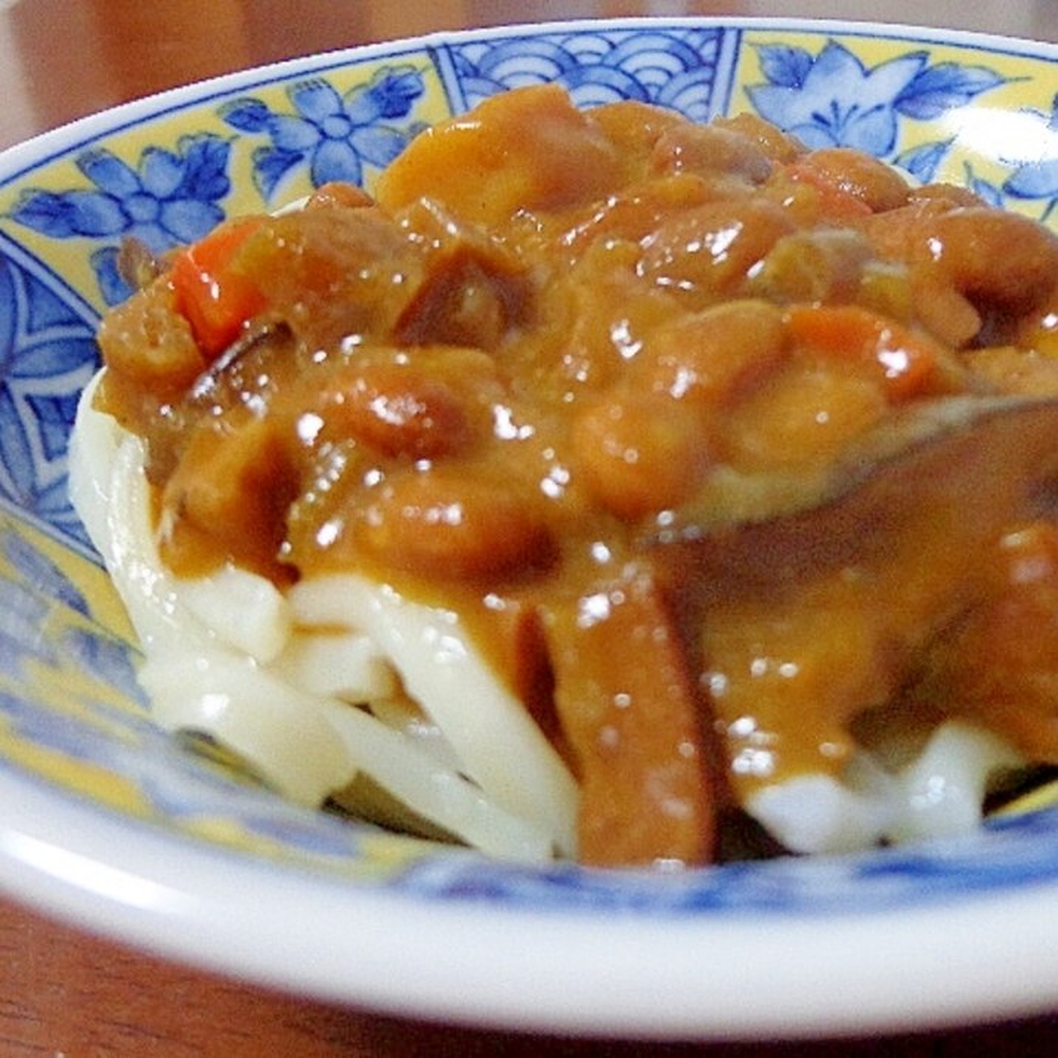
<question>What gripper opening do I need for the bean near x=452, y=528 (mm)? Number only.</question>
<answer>9</answer>
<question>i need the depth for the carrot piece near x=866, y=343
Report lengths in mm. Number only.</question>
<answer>191</answer>
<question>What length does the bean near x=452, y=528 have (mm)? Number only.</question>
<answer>16</answer>
